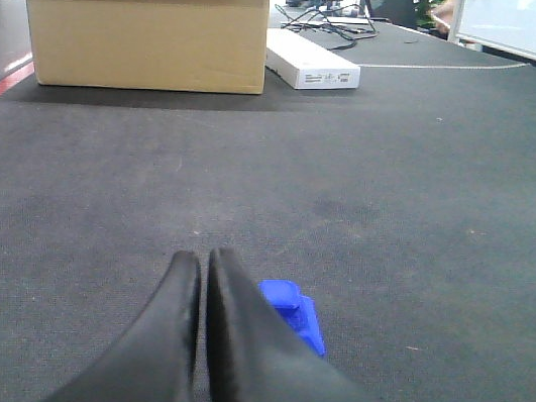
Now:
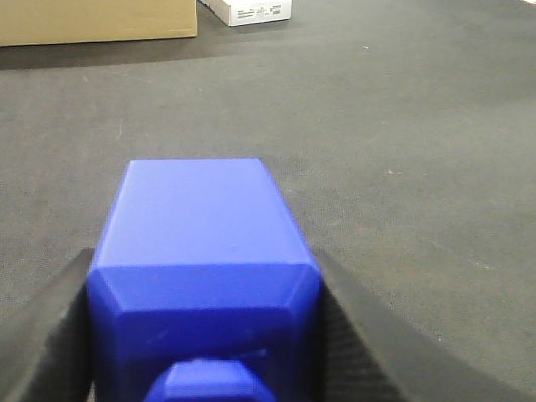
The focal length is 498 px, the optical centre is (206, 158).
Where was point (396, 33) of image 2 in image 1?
[471, 110]
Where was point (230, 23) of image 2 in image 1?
[296, 86]
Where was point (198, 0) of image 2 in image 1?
[266, 65]
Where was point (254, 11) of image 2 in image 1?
[322, 76]
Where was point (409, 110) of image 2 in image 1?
[490, 177]
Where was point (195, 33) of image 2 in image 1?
[260, 91]
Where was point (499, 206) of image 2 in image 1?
out of view
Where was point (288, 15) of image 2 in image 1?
[356, 84]
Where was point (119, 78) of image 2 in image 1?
[183, 120]
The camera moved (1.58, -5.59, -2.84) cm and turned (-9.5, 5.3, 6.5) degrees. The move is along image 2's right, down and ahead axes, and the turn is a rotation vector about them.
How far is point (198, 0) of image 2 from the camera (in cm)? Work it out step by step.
Same point in image 1: (266, 65)
Lens distortion: small
With the camera's turn undone = (266, 65) rotated by (9.5, -5.3, -6.5) degrees = (205, -27)
Shift in y = -27 - 0 = -27 px
Pixels from centre = -27 - 158 = -185 px
Depth = (focal length * move down - pixels from centre * move ahead) / shift = (498 * (-5.59) - (-185) * (-2.84)) / (-27) = (-2783.82 - 525.4) / (-27) = -3309.22 / (-27) = 122.6 cm
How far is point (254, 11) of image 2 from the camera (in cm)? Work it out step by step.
Same point in image 1: (322, 76)
Lens distortion: small
With the camera's turn undone = (322, 76) rotated by (9.5, -5.3, -6.5) degrees = (263, -20)
Shift in y = -20 - 11 = -31 px
Pixels from centre = -20 - 158 = -178 px
Depth = (focal length * move down - pixels from centre * move ahead) / shift = (498 * (-5.59) - (-178) * (-2.84)) / (-31) = (-2783.82 - 505.52) / (-31) = -3289.34 / (-31) = 106.1 cm
